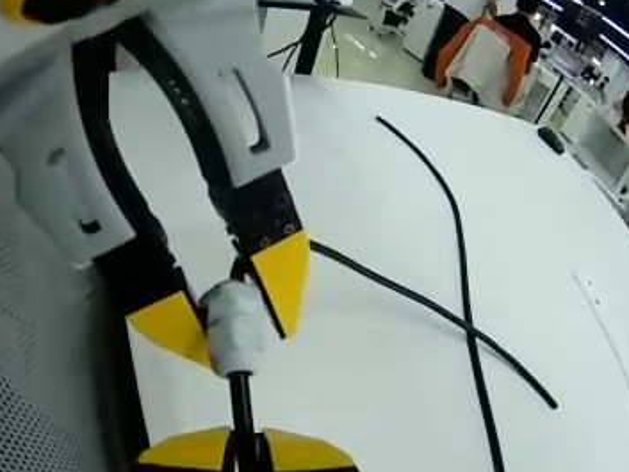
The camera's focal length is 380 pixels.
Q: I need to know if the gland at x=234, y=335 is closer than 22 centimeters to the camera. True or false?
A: True.
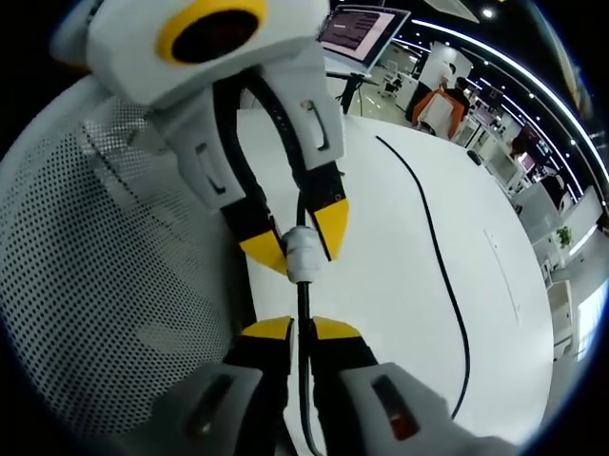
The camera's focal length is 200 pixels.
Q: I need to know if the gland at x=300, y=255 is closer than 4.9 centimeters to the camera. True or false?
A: False.
